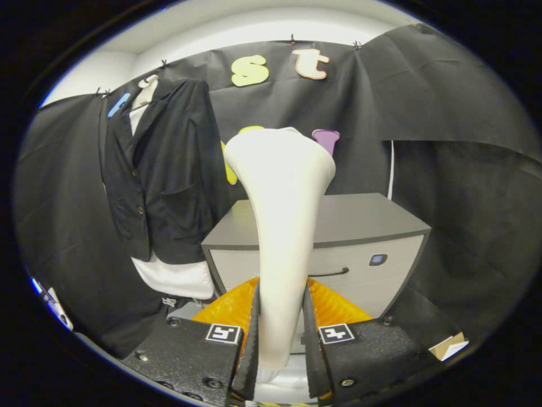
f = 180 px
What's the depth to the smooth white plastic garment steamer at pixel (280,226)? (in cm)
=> That's 12.5 cm.
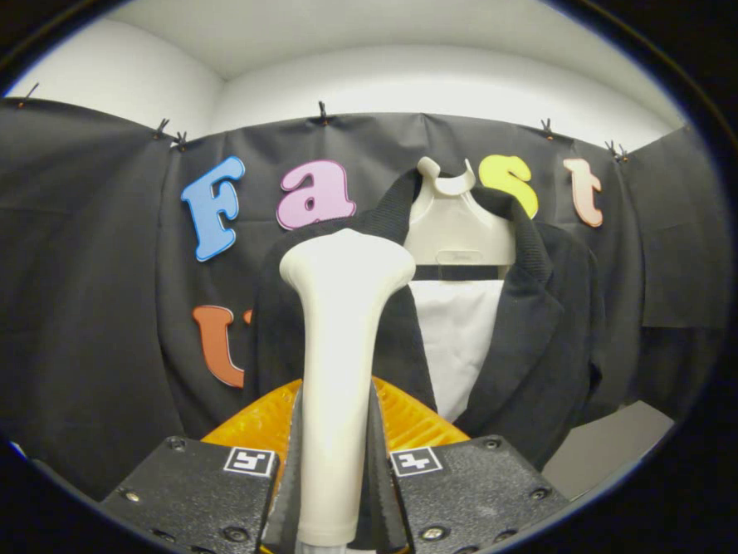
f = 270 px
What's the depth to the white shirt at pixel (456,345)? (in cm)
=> That's 22.4 cm.
